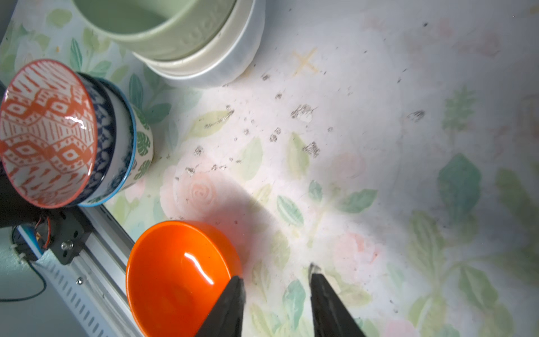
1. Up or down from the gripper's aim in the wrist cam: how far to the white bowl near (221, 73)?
up by 8.7 cm
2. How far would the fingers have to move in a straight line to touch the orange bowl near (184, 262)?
approx. 16.1 cm
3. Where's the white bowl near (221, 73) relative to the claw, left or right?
left
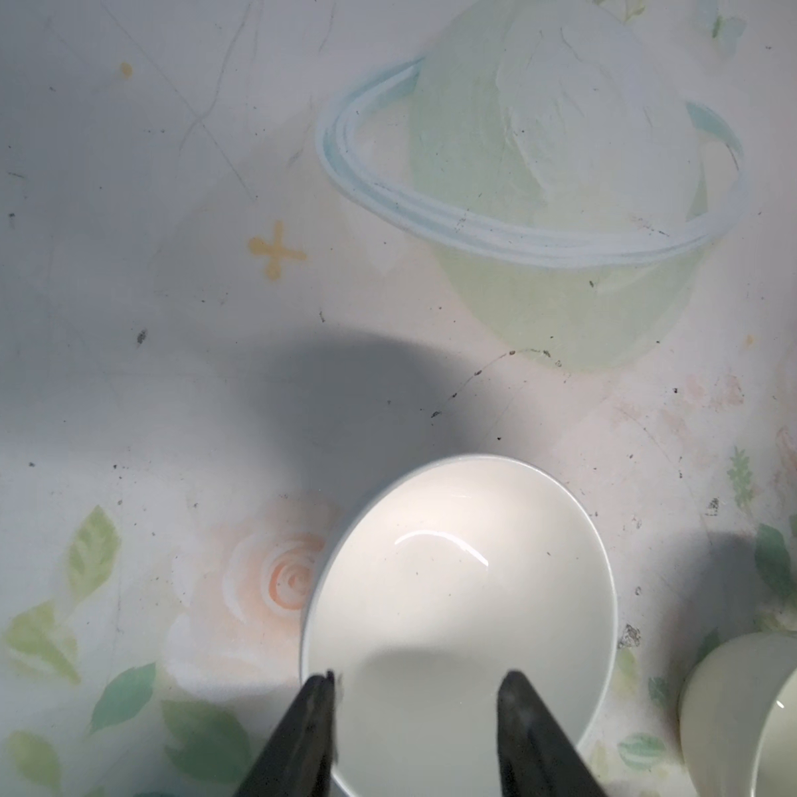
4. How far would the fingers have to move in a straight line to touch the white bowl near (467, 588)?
approx. 12.0 cm
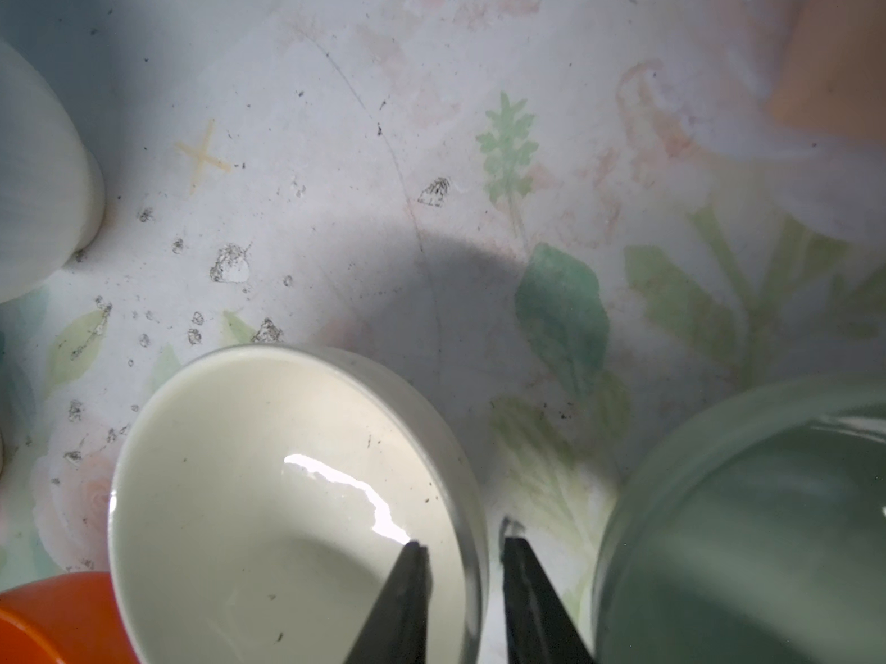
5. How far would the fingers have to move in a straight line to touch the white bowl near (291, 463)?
approx. 8.0 cm
